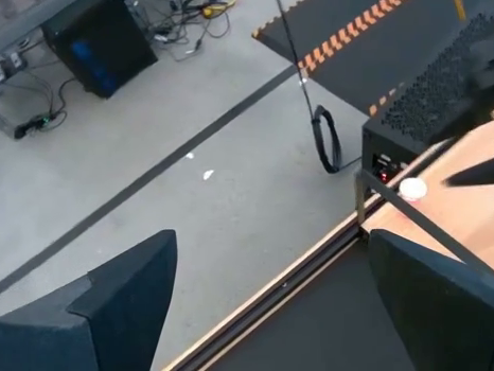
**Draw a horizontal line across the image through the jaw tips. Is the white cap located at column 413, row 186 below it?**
no

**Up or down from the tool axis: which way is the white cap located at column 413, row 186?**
down

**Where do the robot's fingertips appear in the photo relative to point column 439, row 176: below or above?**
below

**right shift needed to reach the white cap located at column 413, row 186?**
yes

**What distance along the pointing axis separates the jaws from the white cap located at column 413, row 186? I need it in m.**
0.280 m

